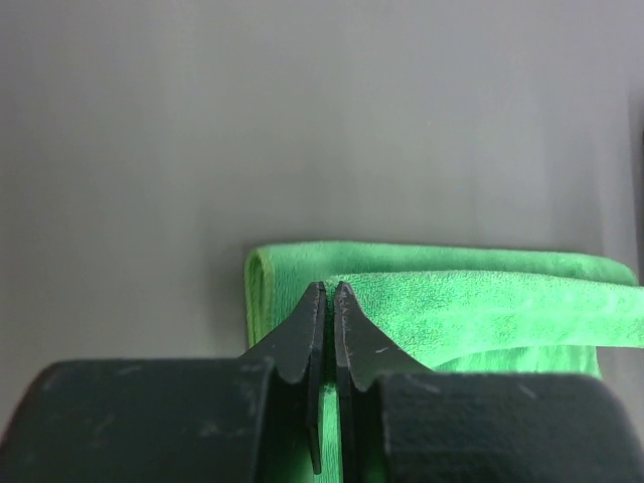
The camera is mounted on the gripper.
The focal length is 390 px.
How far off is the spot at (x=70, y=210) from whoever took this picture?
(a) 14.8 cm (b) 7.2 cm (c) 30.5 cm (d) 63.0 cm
(a)
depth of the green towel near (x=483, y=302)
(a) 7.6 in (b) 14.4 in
(a)
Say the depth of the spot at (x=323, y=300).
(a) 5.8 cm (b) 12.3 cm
(b)
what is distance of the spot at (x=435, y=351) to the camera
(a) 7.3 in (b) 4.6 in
(a)
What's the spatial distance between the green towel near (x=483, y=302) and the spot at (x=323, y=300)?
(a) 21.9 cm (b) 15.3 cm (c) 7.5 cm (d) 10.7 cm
(d)
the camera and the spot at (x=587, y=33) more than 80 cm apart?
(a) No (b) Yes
(a)
